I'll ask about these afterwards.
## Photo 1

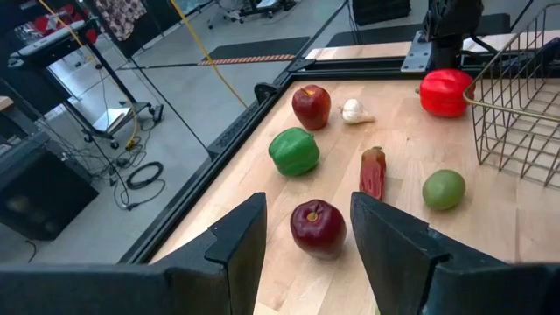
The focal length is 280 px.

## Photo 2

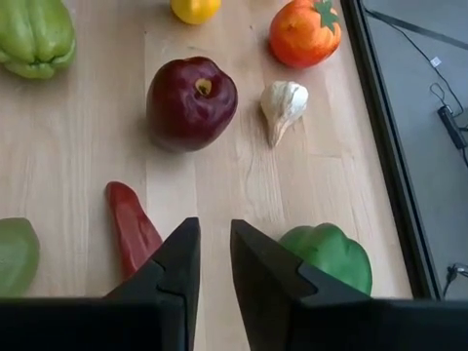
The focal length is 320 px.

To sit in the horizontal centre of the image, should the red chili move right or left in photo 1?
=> left
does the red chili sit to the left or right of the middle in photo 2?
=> left
